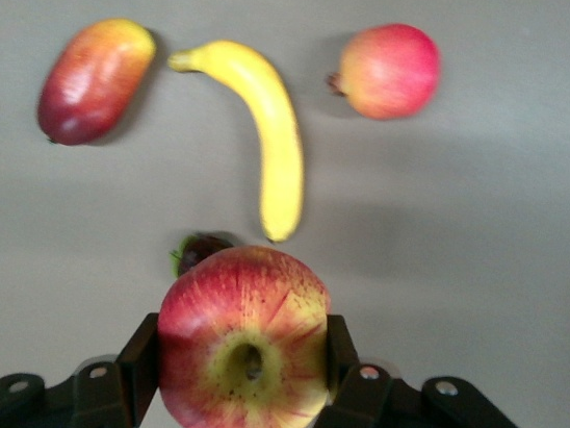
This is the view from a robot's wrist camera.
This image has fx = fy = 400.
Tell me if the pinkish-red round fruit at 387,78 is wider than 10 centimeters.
No
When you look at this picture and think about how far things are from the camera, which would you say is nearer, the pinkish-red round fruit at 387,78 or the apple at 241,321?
apple
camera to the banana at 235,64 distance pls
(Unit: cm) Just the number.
33.2
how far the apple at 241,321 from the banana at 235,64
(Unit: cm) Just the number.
24.7
